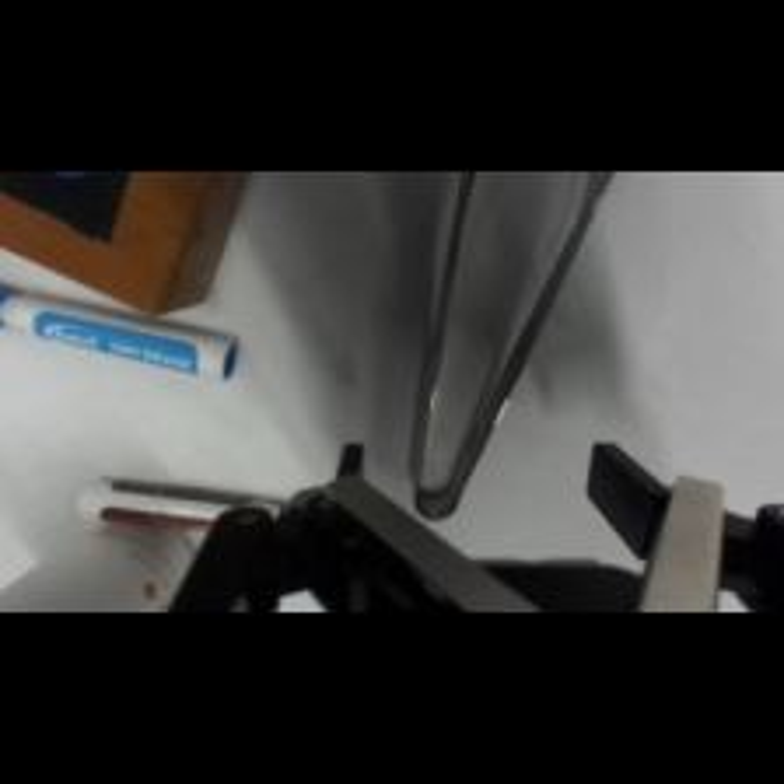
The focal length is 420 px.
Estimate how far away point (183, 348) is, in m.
0.178
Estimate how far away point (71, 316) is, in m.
0.177
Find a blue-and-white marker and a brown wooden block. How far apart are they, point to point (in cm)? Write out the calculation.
Blue-and-white marker: at (166, 348), depth ≈ 17.8 cm
Brown wooden block: at (169, 236), depth ≈ 14.5 cm
Gap in the image plane ≈ 3.9 cm
Depth gap = 17.8 − 14.5 = 3.3 cm
Distance = √(gap in the image plane² + depth gap²) = √(3.9² + 3.3²) = 5.1 cm
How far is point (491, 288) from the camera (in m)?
0.185
